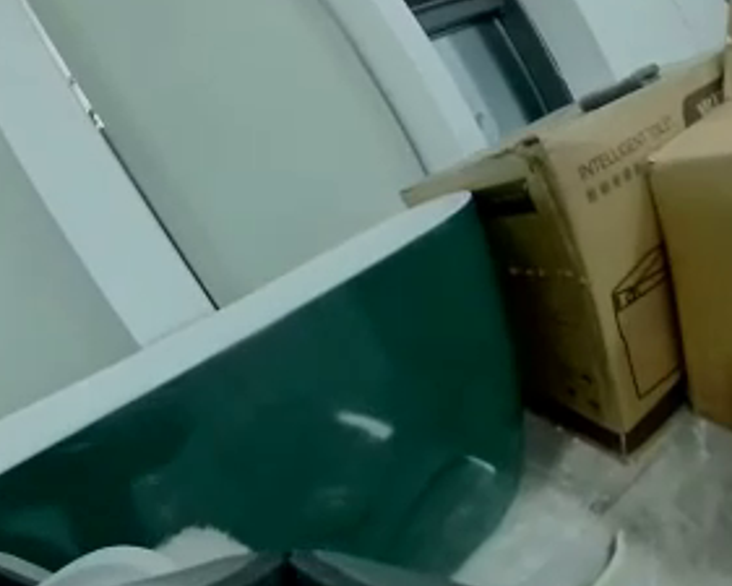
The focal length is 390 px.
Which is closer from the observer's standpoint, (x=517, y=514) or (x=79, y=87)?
(x=517, y=514)

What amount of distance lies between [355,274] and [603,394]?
480mm

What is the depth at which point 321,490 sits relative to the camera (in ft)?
1.254

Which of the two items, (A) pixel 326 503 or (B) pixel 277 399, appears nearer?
(B) pixel 277 399

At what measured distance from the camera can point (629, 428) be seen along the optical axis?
23.17 inches

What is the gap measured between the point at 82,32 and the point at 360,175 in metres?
0.938

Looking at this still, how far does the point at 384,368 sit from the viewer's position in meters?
0.419

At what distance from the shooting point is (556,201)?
49.4cm

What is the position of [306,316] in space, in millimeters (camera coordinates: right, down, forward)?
(-55, 22, 363)

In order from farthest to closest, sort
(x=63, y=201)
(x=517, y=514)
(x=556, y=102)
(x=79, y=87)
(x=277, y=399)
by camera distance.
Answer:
(x=556, y=102)
(x=79, y=87)
(x=63, y=201)
(x=517, y=514)
(x=277, y=399)

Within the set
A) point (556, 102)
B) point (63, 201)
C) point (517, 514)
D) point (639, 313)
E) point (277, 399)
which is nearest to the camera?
point (277, 399)

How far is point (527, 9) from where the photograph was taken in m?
1.420

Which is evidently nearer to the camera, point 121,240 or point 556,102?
point 121,240

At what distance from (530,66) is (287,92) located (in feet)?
3.660

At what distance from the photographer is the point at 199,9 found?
993 millimetres

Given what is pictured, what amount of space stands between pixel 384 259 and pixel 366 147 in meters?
0.891

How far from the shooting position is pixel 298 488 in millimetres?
366

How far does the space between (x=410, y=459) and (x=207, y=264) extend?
0.815m

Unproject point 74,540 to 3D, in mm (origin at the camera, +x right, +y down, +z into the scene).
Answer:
(-252, 215, 243)

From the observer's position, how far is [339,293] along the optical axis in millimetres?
381

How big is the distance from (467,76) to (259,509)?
1748 millimetres

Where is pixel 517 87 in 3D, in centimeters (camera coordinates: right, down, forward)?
(68.1, -91.2, 166.2)

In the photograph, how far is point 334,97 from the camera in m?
1.158
